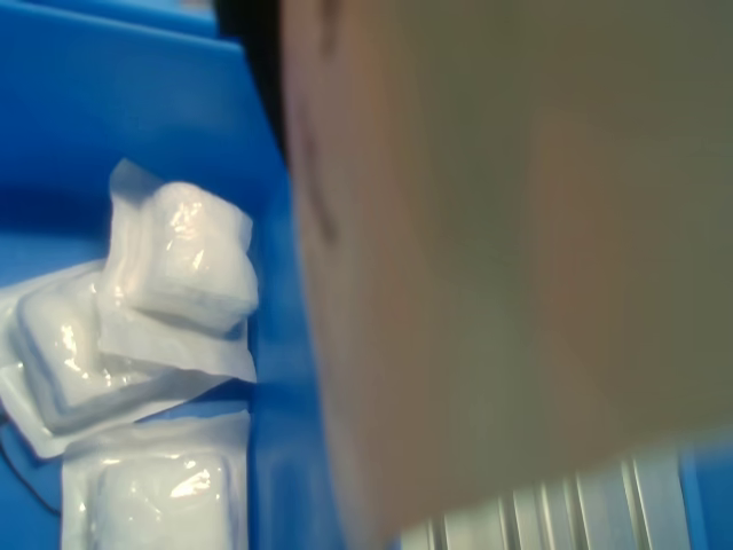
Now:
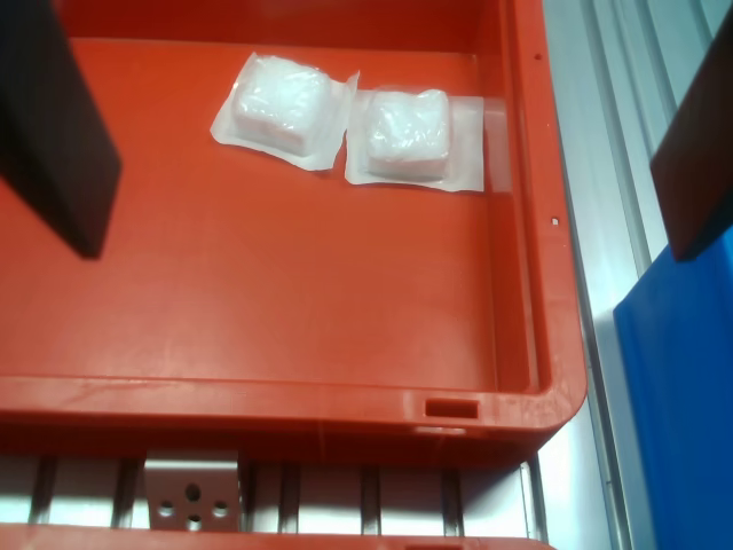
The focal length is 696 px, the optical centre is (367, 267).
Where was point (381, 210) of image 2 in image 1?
out of view
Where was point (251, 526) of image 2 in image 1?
out of view
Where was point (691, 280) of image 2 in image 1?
out of view
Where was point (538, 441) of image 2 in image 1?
out of view
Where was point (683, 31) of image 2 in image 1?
out of view
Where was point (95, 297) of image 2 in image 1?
out of view
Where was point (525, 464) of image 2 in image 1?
out of view
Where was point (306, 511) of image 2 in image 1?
out of view
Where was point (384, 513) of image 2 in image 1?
out of view
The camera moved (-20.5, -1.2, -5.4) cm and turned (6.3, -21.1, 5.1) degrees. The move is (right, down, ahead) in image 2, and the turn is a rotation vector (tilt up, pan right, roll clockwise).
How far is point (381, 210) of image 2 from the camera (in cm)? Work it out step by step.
Same point in image 1: out of view, so can't triangulate
Depth by eye ≈ 41.7 cm
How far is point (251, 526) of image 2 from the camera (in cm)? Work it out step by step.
Same point in image 1: out of view, so can't triangulate
Depth by eye ≈ 33.5 cm
